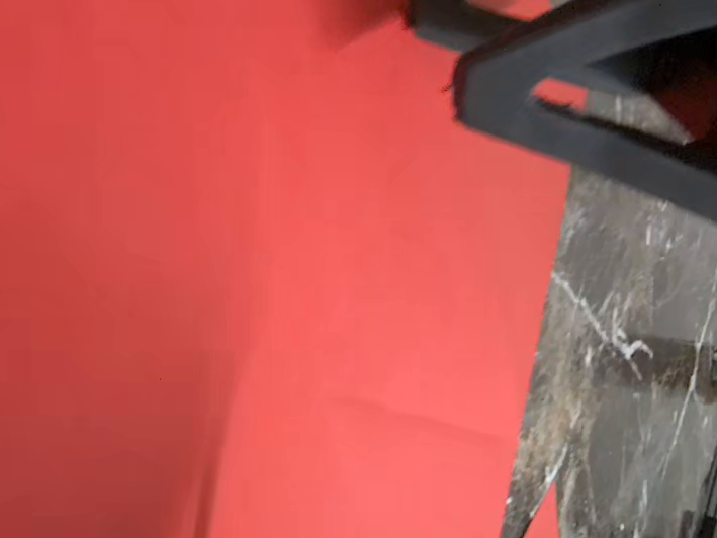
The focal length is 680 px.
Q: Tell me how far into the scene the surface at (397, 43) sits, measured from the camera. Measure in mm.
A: 172 millimeters
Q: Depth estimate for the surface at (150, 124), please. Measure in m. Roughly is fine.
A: 0.11 meters
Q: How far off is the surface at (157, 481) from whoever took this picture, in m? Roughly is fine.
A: 0.12 meters
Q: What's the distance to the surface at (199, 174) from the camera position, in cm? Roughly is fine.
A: 12 centimeters
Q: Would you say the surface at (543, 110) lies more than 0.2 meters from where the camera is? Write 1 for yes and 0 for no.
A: 0
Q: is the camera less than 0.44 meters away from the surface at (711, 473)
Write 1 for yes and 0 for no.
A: 0
